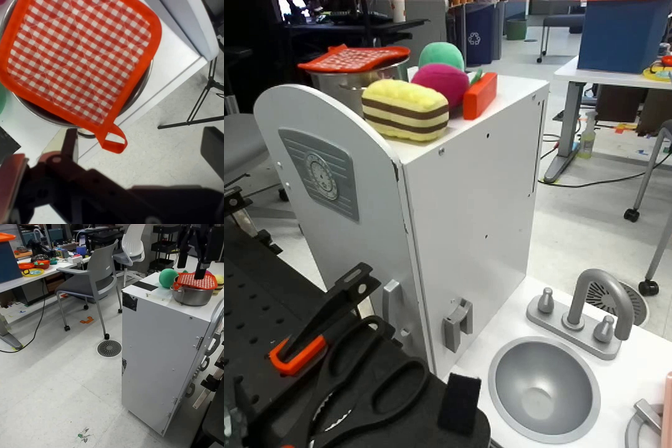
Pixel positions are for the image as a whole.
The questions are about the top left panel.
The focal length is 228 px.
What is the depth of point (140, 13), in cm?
16.9
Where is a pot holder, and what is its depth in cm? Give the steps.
Location: (84, 59)
Edge pixels: (1, 36), (139, 80)
Size in pixels = √((139 - 1)² + (80 - 36)²) = 145 px
Real size ≈ 11.2 cm
Depth = focal length × real size / size in pixels = 228 × 11.2 / 145 = 17.6 cm
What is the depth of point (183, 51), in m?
0.24
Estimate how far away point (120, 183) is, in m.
1.36
